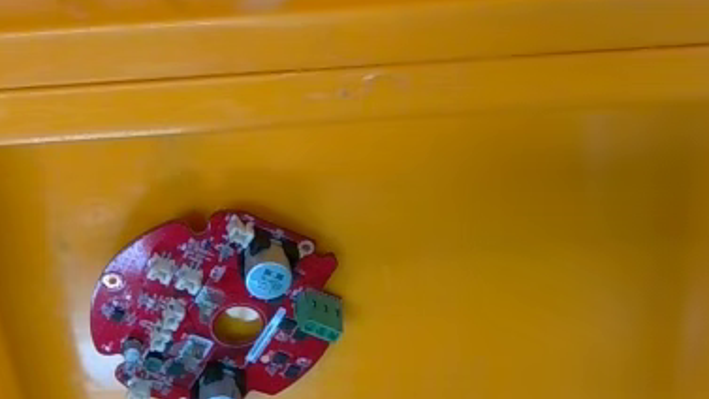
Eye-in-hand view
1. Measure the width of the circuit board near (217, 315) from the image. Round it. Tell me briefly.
I'd put it at 0.10 m.
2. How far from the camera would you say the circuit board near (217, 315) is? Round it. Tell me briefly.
The camera is 0.27 m from the circuit board near (217, 315).
